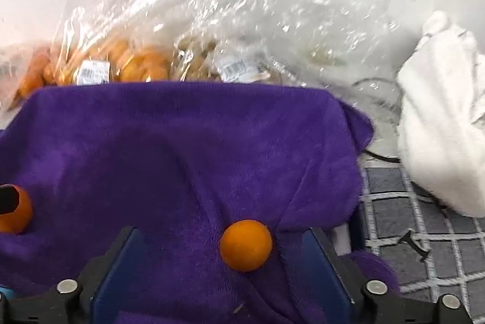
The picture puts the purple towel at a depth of 23.2 cm.
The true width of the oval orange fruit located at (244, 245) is 3.0 cm.
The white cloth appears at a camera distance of 16.3 cm.
